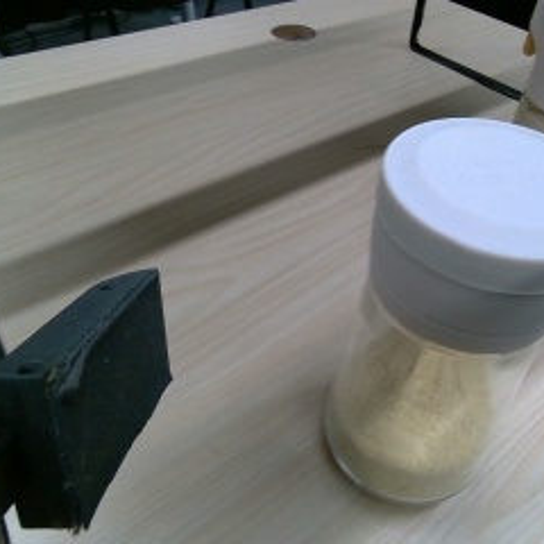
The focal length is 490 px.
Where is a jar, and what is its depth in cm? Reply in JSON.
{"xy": [470, 313], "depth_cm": 12.0}
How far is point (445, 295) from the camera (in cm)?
12.0
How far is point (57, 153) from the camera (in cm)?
33.7
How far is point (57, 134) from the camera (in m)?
0.35
